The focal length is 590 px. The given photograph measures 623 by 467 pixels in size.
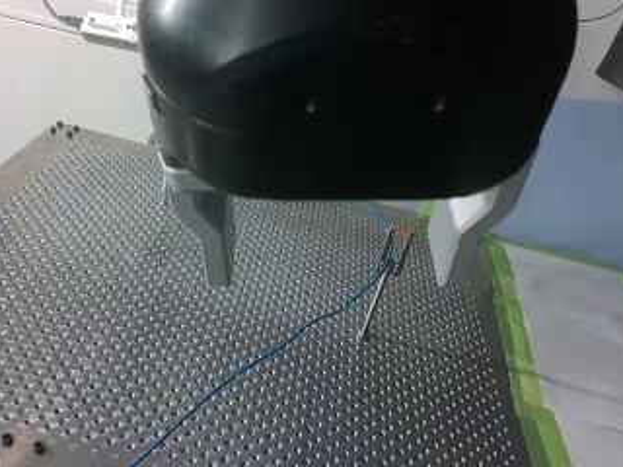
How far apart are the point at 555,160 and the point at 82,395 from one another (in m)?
1.163

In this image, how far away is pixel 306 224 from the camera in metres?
0.993

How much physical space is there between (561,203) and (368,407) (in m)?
0.837

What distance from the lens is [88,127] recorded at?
1592 mm

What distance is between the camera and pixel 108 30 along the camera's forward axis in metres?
0.695

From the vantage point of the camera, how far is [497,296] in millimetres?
946

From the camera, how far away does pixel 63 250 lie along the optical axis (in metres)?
0.782

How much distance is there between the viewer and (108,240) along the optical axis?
822mm

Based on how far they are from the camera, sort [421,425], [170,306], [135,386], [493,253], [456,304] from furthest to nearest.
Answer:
[493,253] → [456,304] → [170,306] → [421,425] → [135,386]

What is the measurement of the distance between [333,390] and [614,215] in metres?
0.887

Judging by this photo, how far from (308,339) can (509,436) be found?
0.260 metres

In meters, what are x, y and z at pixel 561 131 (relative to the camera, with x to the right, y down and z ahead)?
(0.586, -0.239, 1.425)

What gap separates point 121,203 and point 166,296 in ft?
0.763

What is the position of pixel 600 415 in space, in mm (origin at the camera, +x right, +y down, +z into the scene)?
(369, 233, 767)

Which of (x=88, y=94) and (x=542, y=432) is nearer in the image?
(x=542, y=432)

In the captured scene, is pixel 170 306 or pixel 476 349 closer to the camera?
pixel 170 306

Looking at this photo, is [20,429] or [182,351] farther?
[182,351]

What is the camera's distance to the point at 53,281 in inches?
28.54

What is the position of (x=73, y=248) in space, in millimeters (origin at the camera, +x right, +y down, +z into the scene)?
(-322, 20, 789)

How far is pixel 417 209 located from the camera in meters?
1.139

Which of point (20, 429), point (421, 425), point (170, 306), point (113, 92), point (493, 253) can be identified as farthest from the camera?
point (113, 92)

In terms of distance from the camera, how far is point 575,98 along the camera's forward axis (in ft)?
5.344

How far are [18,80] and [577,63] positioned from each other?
4.782 feet
